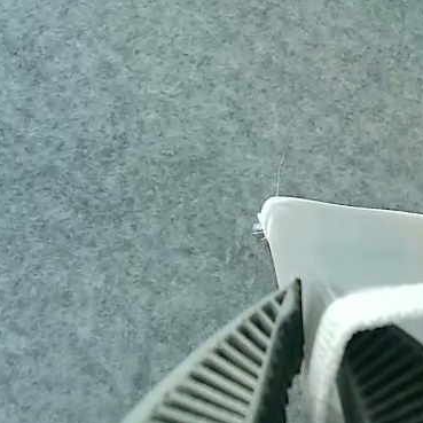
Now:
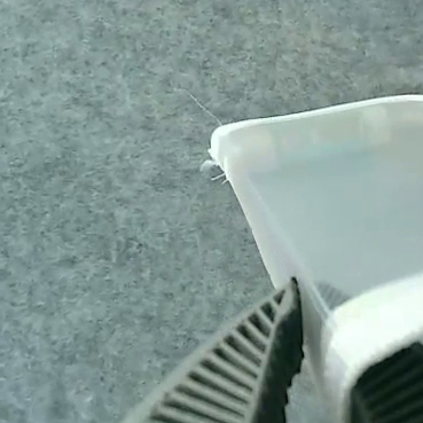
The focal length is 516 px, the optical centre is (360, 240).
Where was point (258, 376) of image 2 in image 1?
on the gripper
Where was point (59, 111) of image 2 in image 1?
[212, 119]
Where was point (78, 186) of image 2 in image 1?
[211, 187]
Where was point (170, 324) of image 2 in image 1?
hidden
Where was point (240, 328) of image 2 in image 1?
on the gripper
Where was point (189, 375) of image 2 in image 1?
on the gripper
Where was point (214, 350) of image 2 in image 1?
on the gripper
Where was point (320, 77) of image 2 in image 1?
out of view
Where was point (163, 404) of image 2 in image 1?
on the gripper
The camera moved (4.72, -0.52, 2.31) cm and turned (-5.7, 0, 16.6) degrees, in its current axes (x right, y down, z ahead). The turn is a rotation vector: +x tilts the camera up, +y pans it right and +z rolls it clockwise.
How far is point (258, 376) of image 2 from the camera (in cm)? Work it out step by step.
In image 1: it moves with the camera, so can't triangulate
Estimated depth ≈ 9.7 cm
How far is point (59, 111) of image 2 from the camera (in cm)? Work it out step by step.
In image 1: (212, 119)
Lens distortion: small
Corrected for the turn = (212, 119) rotated by (5.7, 0, -16.6) degrees = (172, 113)
Parallax in x = 172 − 59 = 113 px
Pixels from centre = 172 − 360 = -188 px
Depth = (focal length × move right − pixels from centre × move ahead) / parallax = (516 × 4.72 − (-188) × 2.31) / 113 = (2435.52 − (-434.28)) / 113 = 2869.8 / 113 = 25.4 cm
